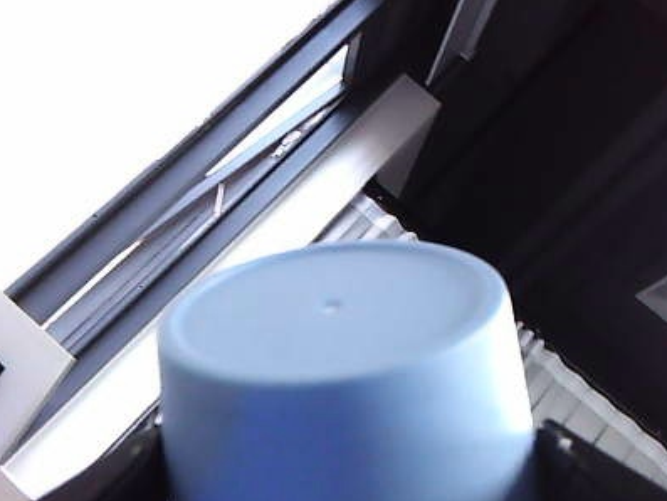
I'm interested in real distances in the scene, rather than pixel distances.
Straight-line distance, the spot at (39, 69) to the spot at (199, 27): thirty-seven centimetres.
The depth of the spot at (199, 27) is one hundred fifty centimetres.
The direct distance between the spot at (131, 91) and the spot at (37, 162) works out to twenty-two centimetres.
